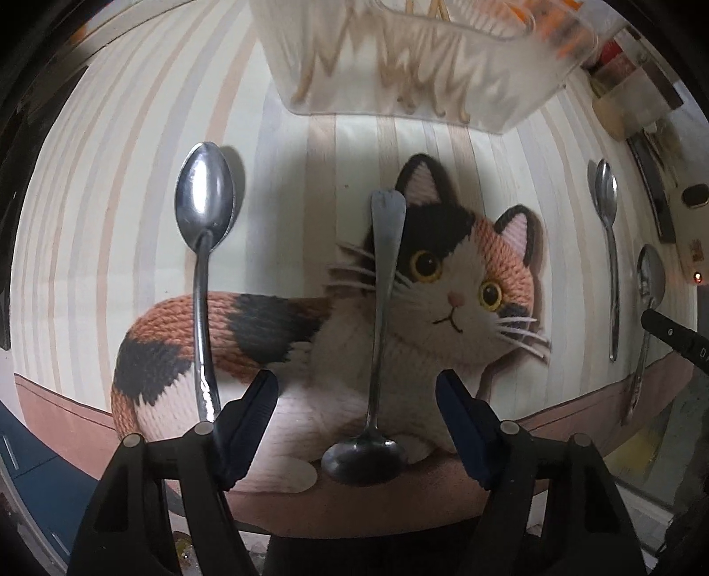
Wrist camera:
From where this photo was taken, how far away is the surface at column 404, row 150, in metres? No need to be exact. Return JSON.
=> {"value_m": 0.13}
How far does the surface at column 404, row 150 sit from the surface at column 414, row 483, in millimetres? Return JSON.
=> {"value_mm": 184}
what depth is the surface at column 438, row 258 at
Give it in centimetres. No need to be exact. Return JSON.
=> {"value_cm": 13}
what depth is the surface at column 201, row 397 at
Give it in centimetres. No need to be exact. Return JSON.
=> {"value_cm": 12}
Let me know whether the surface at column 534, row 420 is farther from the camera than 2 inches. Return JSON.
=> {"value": true}
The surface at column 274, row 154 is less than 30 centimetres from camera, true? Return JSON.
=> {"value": true}
